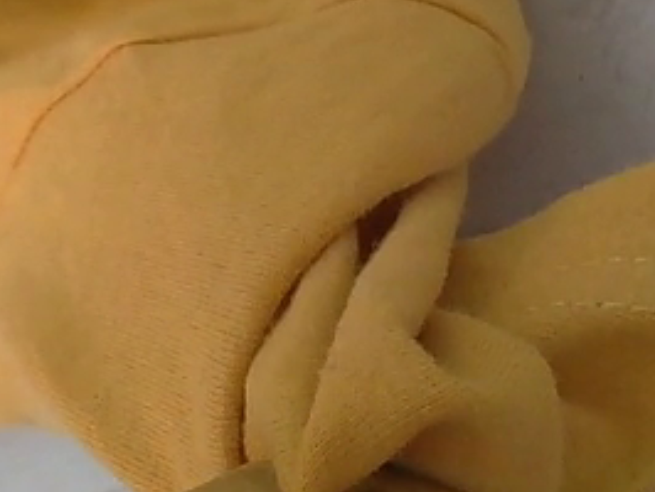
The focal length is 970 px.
What's the range from the camera to pixel [587, 173], in inches?
7.4 inches

I'd like to know the distance between pixel [259, 301] and pixel [587, 173]. Measure in inches.
3.8 inches

Camera-to-pixel [542, 87] range, in inches?
7.4 inches

Is pixel [429, 466] nearer to the camera than pixel [503, 55], or the other way round?
pixel [429, 466]

How far is pixel [259, 301] from me, looking through this camera, in inches?
4.5 inches

What's the as-the-crow-flies distance from pixel [429, 466] to pixel [542, 87], in inches?
4.6 inches

